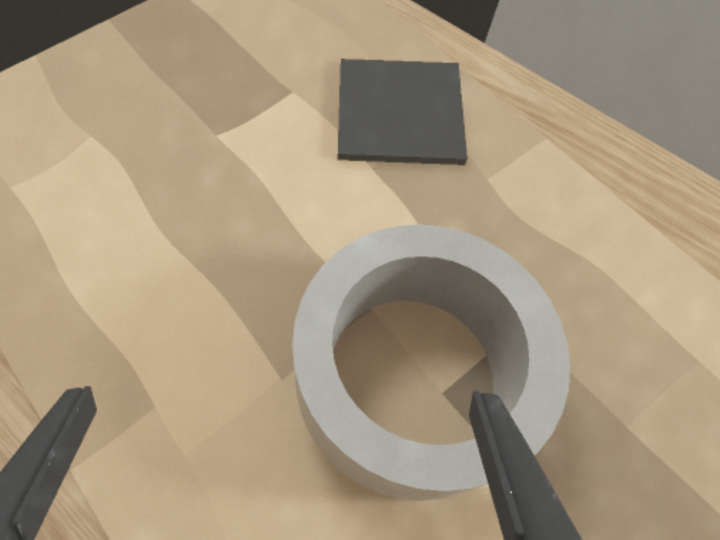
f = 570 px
[INFO] gap fingertips the spot at pixel (x=263, y=440): 141 millimeters.
[INFO] approach-axis distance from the jaw tips to the tile: 238 millimeters.
[INFO] the roll of tape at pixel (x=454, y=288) lateral offset from the jaws: Right: 67 millimeters.
[INFO] lateral and vertical TCP move to the spot at pixel (x=505, y=87): Right: 115 millimeters, up: 3 millimeters.
